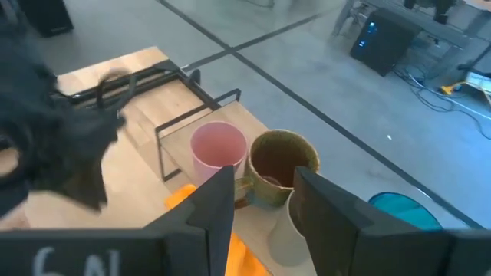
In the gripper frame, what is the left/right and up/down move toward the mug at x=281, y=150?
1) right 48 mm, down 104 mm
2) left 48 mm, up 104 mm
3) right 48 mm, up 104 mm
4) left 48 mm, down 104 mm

1) right 48 mm, down 104 mm

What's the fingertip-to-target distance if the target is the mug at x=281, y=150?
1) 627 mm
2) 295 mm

2) 295 mm

